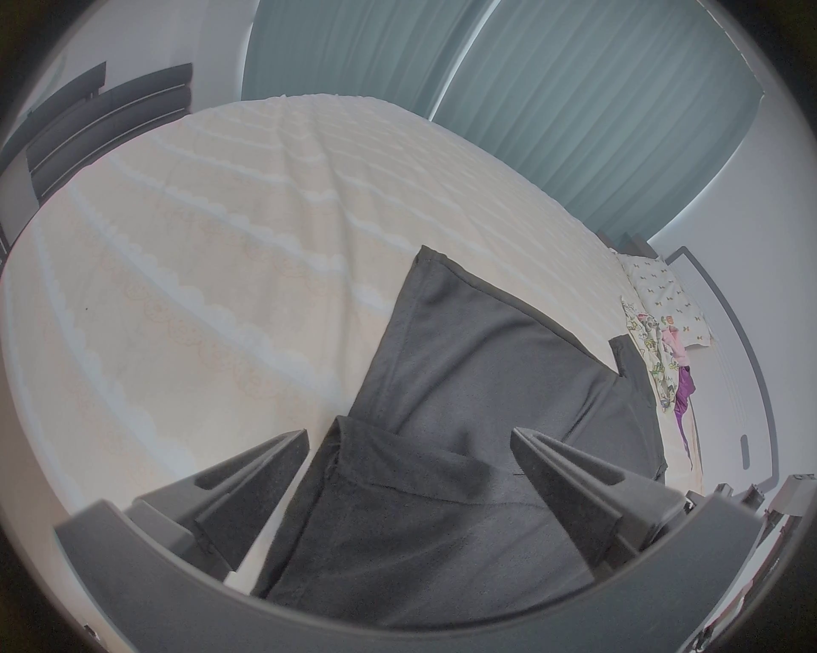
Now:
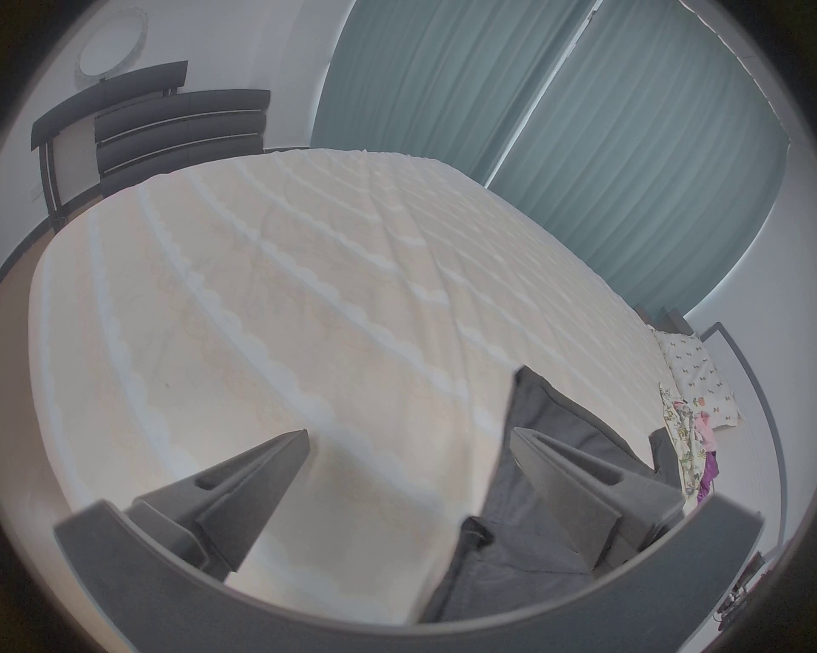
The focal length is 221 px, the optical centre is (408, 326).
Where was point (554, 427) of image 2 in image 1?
[469, 309]
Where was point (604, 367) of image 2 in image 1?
[548, 268]
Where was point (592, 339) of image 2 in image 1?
[533, 243]
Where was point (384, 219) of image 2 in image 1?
[287, 147]
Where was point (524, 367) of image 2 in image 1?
[423, 248]
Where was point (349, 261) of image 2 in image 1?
[241, 183]
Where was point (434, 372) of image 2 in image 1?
[312, 256]
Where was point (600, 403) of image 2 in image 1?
[540, 297]
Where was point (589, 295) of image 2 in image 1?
[536, 211]
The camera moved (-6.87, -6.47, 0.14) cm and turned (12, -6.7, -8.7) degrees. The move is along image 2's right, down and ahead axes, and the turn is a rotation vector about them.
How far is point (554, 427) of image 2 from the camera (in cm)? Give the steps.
In image 1: (469, 309)
Lens distortion: too large to triangulate
Depth by eye ≈ 17.6 cm
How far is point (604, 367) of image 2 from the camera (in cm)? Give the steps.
In image 1: (548, 268)
Lens distortion: too large to triangulate
Depth by eye ≈ 31.6 cm
